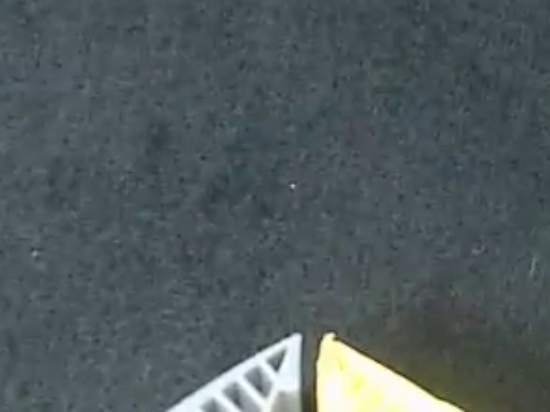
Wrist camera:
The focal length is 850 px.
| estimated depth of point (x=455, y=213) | 15.2 cm. |
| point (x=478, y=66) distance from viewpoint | 15.9 cm. |
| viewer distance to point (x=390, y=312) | 14.8 cm. |
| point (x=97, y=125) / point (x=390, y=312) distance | 6.5 cm. |
